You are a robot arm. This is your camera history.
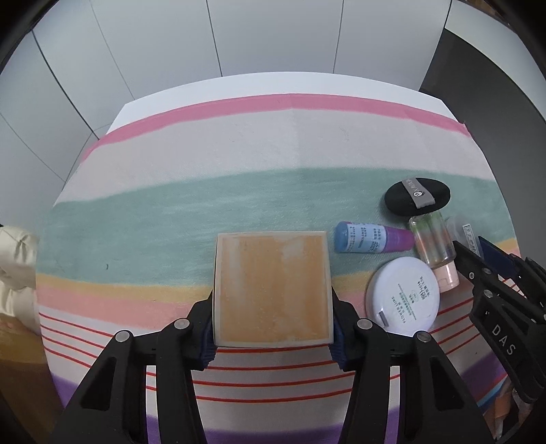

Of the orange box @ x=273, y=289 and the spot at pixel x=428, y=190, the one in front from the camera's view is the orange box @ x=273, y=289.
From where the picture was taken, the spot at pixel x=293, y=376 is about 109 mm away.
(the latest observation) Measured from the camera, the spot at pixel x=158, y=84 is 683 mm away.
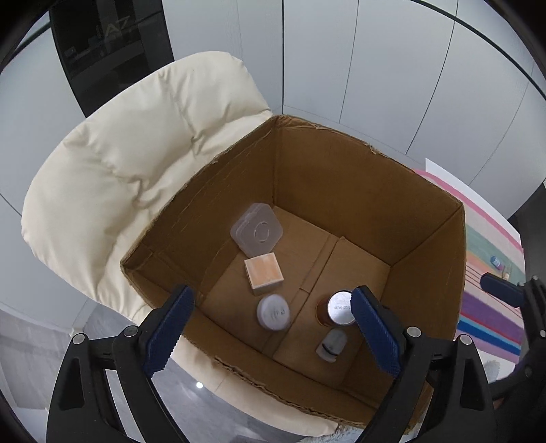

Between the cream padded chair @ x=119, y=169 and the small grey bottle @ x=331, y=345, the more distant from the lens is the small grey bottle.
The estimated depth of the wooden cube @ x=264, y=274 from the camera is 326 mm.
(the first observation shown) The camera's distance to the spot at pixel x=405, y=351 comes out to 61 mm.
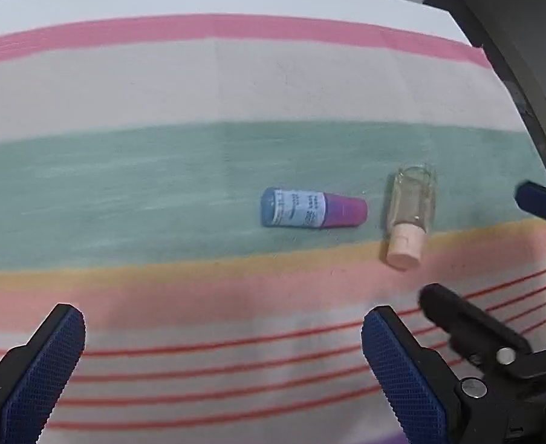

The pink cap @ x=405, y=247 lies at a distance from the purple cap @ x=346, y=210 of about 39 mm.
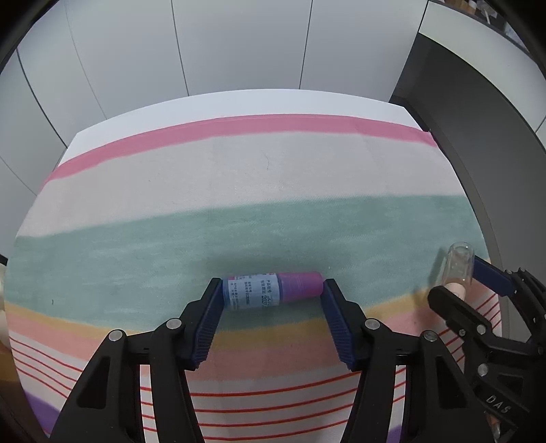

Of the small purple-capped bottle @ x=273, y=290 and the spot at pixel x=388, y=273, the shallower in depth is the small purple-capped bottle @ x=273, y=290.
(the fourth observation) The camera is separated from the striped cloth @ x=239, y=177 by 165 mm.
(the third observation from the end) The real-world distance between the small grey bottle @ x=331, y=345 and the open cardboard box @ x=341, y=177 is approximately 265 mm.
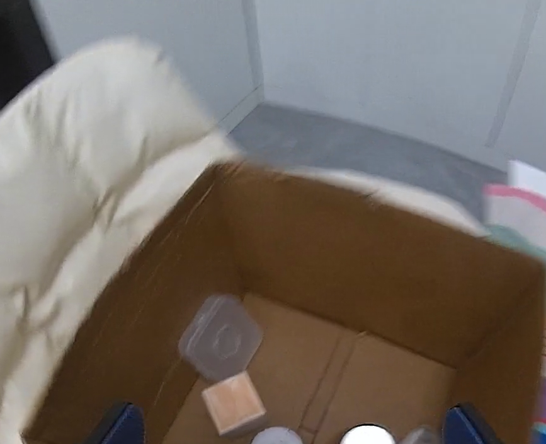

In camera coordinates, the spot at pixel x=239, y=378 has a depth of 372 mm.
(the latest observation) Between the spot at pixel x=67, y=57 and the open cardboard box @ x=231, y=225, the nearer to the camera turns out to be the open cardboard box @ x=231, y=225.
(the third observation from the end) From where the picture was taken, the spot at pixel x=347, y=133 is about 242 mm away.
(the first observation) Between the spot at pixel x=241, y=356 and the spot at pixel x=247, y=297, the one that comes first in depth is the spot at pixel x=247, y=297.
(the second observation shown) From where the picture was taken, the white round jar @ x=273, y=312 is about 305 mm away.
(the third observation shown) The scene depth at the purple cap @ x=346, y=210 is 201 mm.
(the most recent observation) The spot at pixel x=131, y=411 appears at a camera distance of 96 mm.
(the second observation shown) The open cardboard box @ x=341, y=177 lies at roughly 296 mm from the camera.
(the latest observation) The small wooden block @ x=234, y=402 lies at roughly 355 mm from the camera.
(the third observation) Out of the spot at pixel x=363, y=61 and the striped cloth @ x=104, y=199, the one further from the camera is the spot at pixel x=363, y=61.
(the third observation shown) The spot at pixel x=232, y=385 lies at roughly 167 mm from the camera.
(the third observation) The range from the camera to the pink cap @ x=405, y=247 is 197 mm.
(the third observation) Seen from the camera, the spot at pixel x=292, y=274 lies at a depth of 196 mm.
